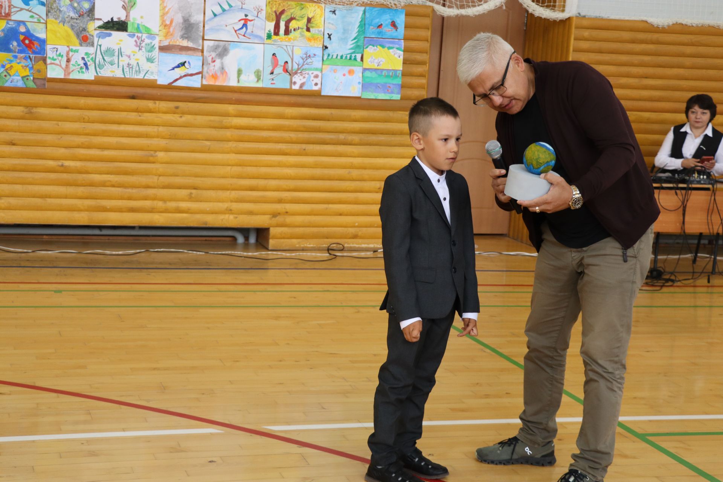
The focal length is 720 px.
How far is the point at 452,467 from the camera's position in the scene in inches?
99.8

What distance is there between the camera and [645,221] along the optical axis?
2.25m

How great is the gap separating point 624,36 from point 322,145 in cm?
306

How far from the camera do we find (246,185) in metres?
6.46

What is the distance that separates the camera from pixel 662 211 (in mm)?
5859

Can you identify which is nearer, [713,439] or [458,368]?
[713,439]

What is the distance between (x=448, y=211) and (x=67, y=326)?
2.56m

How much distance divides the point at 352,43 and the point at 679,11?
318cm

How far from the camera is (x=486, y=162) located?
7652 mm

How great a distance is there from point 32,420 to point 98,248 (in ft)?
12.3

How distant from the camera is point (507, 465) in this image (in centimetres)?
258

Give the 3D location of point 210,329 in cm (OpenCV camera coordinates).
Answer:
(-85, 50, 406)

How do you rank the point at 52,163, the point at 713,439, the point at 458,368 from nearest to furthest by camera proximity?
the point at 713,439, the point at 458,368, the point at 52,163

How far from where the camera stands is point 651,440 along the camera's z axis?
112 inches

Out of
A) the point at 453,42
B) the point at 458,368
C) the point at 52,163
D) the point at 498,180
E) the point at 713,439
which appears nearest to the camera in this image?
the point at 498,180

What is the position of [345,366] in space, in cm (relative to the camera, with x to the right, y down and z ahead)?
(-8, 62, 355)

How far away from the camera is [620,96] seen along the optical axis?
691 cm

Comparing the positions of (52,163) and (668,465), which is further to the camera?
(52,163)

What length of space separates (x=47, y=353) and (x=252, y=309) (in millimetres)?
1333

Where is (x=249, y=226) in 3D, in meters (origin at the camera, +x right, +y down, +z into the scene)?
(-1.02, -0.13, 6.53)

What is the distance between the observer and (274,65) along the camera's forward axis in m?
6.33

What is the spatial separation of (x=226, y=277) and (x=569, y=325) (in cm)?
340

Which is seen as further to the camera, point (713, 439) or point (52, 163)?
point (52, 163)
